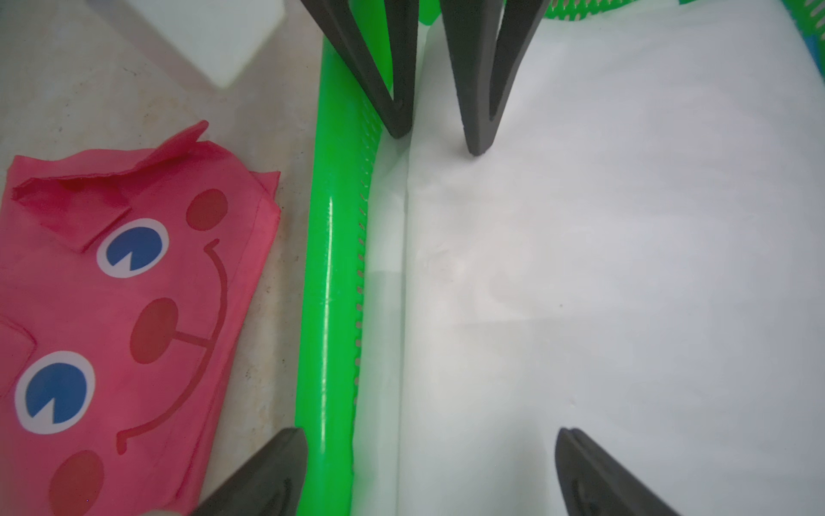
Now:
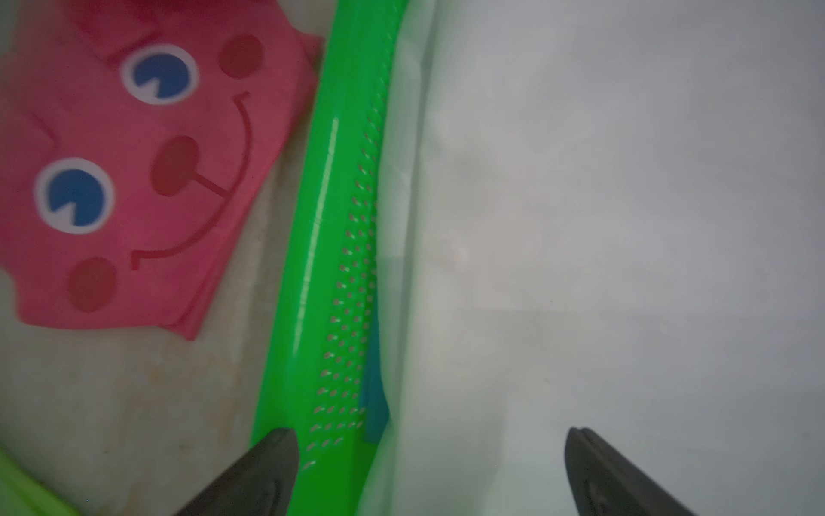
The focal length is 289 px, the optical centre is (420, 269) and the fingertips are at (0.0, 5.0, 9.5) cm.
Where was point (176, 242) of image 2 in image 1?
[163, 408]
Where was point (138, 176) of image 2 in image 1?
[118, 352]
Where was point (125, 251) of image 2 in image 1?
[110, 435]
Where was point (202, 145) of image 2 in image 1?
[179, 302]
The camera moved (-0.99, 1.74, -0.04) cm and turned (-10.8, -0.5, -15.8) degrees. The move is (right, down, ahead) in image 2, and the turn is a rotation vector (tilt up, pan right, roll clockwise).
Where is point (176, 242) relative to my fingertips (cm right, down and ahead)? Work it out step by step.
In image 1: (163, 408)
Lens distortion: small, but non-square pixels can throw off triangulation
Depth ≈ 19.1 cm
Right of the camera = (x - centre x) * depth / focal length = (176 - 420) * 19.1 / 289 = -16.1 cm
Down from the camera = (y - centre y) * depth / focal length = (242 - 269) * 19.1 / 289 = -1.8 cm
From the fingertips = (right, down, depth) - fingertips = (-16.1, -1.8, 19.1) - (0.0, 5.0, 9.5) = (-16.1, -6.8, 9.6) cm
Between the fingers? no
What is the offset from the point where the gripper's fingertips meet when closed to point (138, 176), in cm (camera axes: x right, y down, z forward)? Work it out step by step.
In image 1: (118, 352)
Lens distortion: small, but non-square pixels can throw off triangulation
Depth ≈ 19.4 cm
Right of the camera ≈ -19.1 cm
Down from the camera ≈ -5.9 cm
From the fingertips = (right, down, depth) - fingertips = (-19.1, -5.9, 19.4) - (0.0, 5.0, 9.5) = (-19.1, -10.9, 9.9) cm
Between the fingers? no
